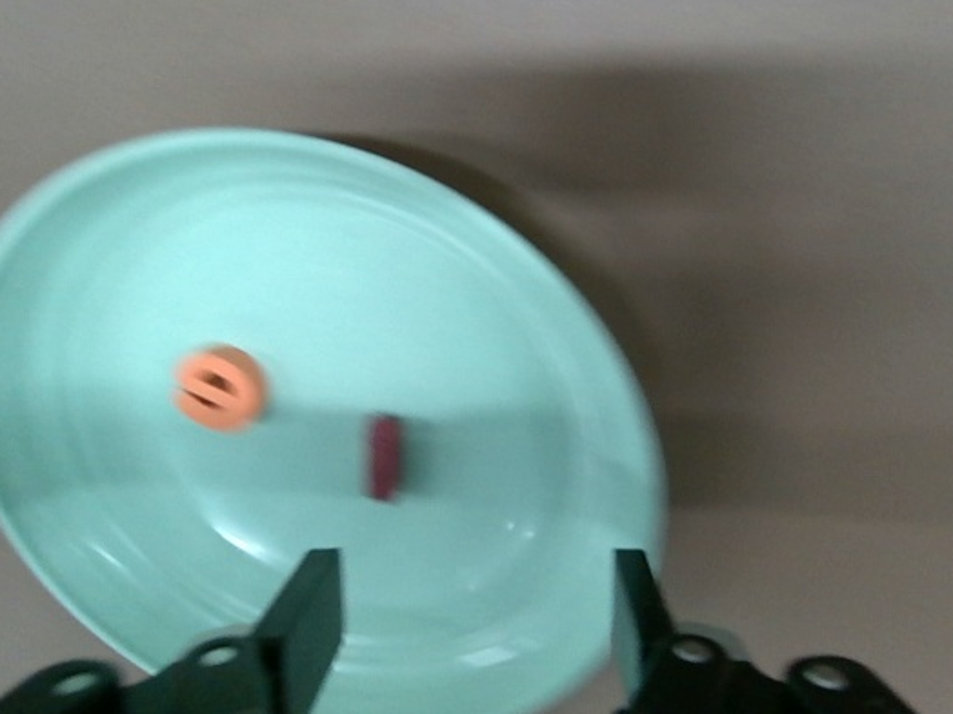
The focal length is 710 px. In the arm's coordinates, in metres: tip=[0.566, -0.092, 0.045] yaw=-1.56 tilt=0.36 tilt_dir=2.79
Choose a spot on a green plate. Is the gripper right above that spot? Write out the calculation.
Green plate: pixel (379, 297)
Spot straight below the gripper: (505, 465)
Gap right in the image ≈ -0.033 m
Gap up in the image ≈ 0.051 m
Image right, in the arm's axes = (cos(yaw), sin(yaw)) = (cos(-1.56), sin(-1.56)) = (0.011, -1.000)
Image up, in the arm's axes = (-sin(yaw), cos(yaw)) = (1.000, 0.011)
Move = gap right × image right + gap up × image up = -0.033 × (0.011, -1.000) + 0.051 × (1.000, 0.011) = (0.051, 0.034) m
New position = tip + move = (0.566, -0.092) + (0.051, 0.034) = (0.617, -0.058) m
Distance to move = √(0.051² + 0.034²) = 0.061 m
Lined up (within 0.02 m)? 0.061 ≥ 0.02, so no
